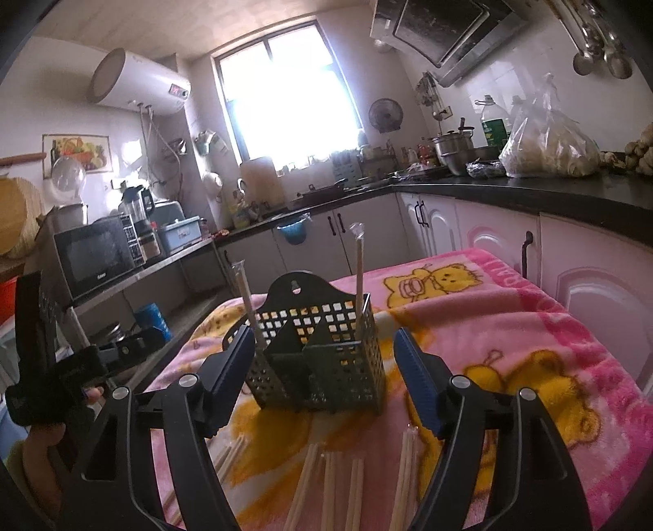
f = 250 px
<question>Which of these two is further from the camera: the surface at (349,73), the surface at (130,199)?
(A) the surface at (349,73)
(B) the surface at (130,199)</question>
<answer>(A) the surface at (349,73)</answer>
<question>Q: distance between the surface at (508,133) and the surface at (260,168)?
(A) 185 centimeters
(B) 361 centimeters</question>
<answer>(A) 185 centimeters</answer>
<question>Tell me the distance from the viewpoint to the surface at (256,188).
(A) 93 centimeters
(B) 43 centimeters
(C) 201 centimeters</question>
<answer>(C) 201 centimeters</answer>
